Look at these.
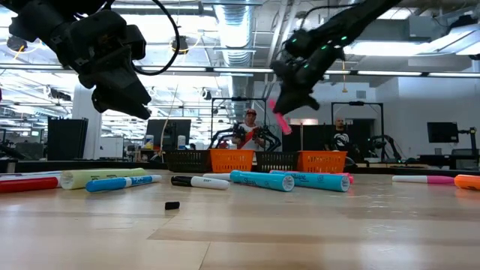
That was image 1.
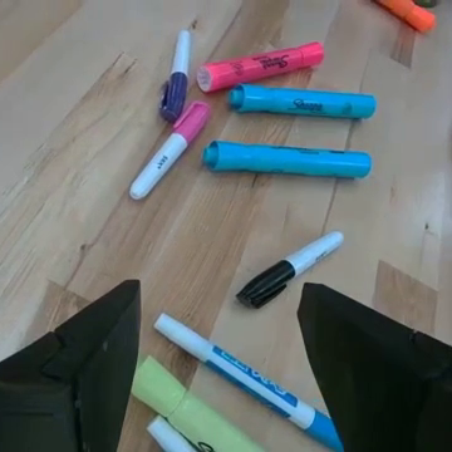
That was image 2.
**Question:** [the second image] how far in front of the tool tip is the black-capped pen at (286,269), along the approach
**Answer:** 11.2cm

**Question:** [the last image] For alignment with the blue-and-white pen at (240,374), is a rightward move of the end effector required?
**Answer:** yes

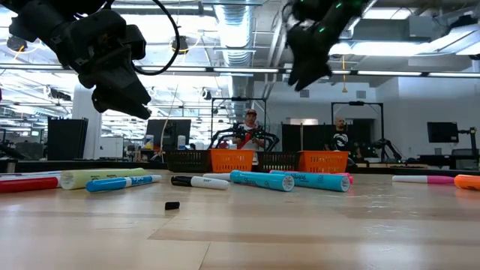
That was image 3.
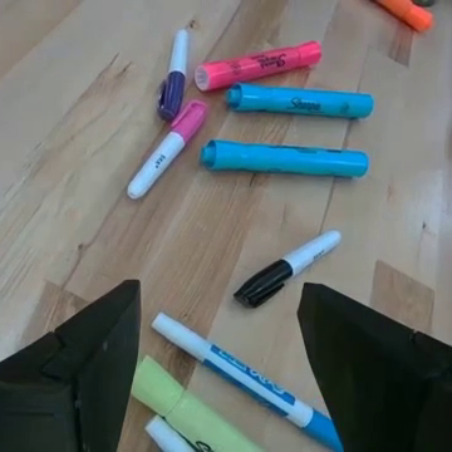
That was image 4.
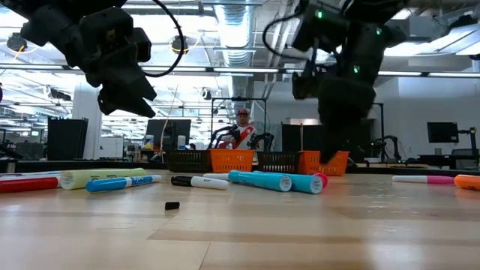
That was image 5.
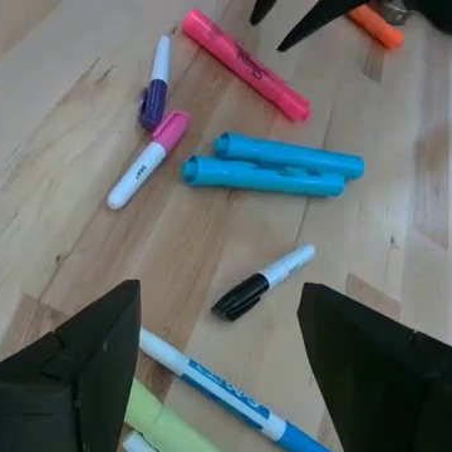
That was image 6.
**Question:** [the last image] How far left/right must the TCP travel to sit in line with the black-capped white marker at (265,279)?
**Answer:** 3.5cm right

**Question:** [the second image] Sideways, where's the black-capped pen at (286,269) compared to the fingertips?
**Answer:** 4.6cm right

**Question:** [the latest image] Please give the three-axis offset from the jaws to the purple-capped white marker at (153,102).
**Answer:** 3.2cm left / 4.3cm up / 17.9cm forward

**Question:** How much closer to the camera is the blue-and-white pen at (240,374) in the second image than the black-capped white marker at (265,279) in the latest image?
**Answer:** 3.7cm

